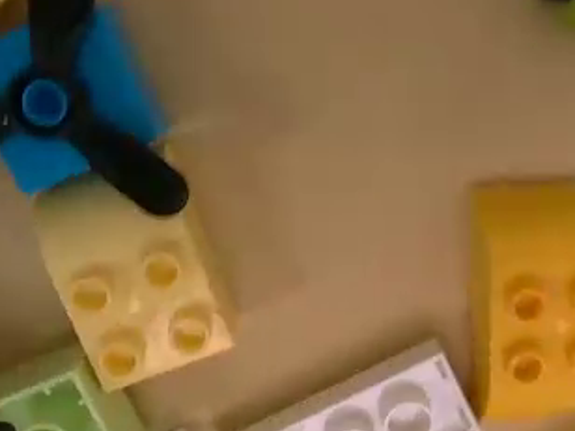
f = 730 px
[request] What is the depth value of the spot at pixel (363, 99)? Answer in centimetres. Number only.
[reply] 18.1
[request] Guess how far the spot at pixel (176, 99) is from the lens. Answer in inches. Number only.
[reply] 7.1
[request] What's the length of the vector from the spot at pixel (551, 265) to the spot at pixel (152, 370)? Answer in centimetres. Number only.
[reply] 9.8
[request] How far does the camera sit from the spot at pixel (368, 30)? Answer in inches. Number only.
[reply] 7.0
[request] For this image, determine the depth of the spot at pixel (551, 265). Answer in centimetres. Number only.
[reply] 17.0
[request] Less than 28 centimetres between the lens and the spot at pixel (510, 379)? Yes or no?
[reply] yes
